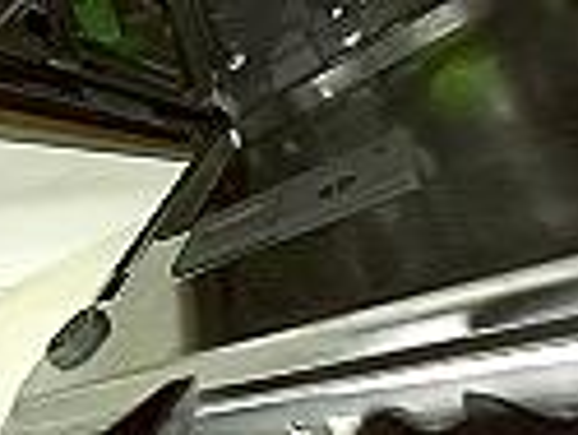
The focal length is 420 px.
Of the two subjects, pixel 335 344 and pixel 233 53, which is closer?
pixel 335 344

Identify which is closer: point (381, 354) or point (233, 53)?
point (381, 354)

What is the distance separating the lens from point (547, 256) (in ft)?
0.48

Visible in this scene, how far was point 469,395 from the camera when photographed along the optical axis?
0.427 ft

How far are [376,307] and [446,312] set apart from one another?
26 millimetres

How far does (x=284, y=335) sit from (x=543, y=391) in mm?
95

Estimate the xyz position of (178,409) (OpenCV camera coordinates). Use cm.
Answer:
(-2.5, 4.3, 9.3)

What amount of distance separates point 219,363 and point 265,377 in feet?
0.09

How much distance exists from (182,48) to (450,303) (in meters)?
0.75

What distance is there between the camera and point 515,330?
0.462ft

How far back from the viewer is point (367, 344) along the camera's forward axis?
0.16m

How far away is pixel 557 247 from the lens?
14.9 cm

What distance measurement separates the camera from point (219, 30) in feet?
2.77

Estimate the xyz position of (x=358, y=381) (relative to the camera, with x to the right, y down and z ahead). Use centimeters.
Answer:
(2.6, 6.2, 15.9)

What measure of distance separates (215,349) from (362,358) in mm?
75

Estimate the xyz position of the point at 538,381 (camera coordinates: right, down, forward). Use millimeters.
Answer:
(76, 50, 132)

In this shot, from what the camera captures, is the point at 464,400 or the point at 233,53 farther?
the point at 233,53

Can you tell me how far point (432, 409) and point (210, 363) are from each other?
0.328 feet

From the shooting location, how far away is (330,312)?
181 mm

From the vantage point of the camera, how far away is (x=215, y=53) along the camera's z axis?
83.7cm

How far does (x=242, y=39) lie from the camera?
2.732 feet
